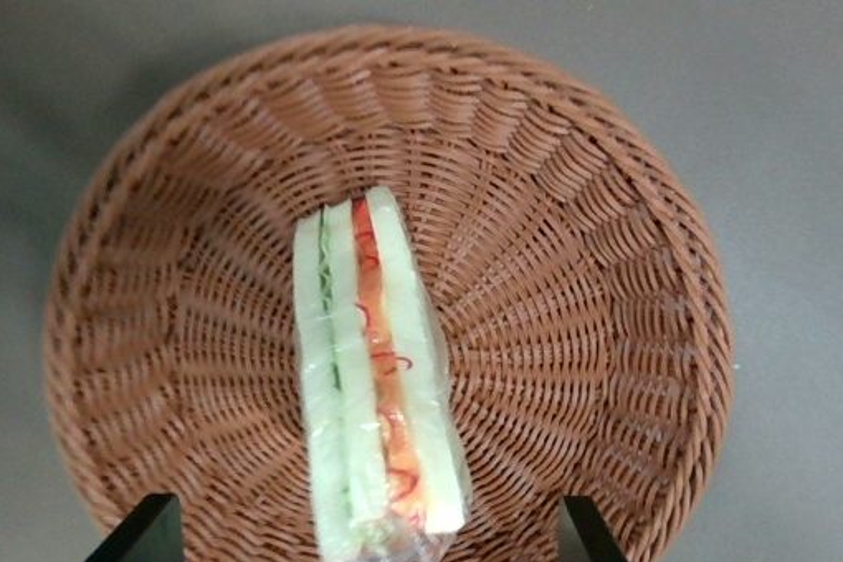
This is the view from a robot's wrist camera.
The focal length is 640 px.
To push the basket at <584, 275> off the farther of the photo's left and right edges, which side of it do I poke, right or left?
Right.
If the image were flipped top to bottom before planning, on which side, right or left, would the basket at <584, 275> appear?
Right.
